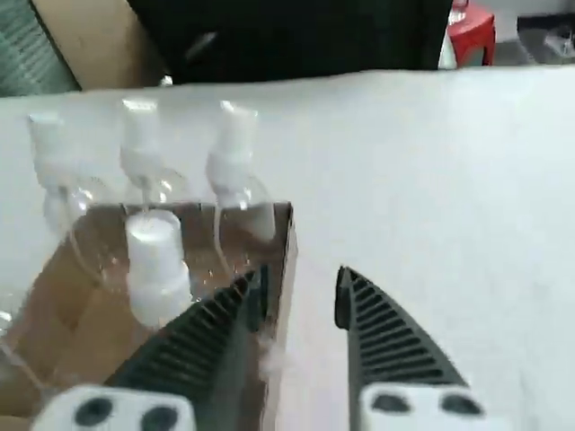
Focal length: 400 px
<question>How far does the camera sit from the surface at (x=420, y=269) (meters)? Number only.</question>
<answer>0.282</answer>
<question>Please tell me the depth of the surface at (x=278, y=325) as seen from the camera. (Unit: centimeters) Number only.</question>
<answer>25.1</answer>
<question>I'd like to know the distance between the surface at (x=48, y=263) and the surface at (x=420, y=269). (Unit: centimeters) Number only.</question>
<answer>24.7</answer>
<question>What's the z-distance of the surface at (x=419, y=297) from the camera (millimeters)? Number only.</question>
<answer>270</answer>
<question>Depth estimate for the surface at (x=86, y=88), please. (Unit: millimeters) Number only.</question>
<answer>1049</answer>
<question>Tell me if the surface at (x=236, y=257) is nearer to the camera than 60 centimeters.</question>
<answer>yes</answer>
